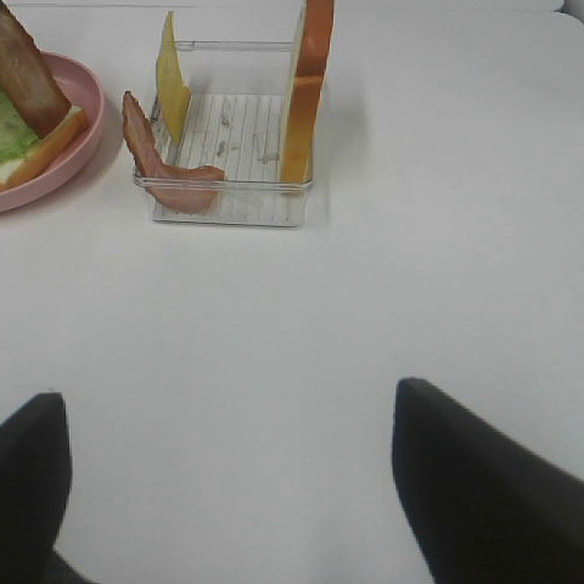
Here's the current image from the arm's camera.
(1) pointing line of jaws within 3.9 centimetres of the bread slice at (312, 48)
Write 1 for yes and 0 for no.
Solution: 0
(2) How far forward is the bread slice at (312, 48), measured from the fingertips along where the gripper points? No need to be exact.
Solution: Approx. 34 centimetres
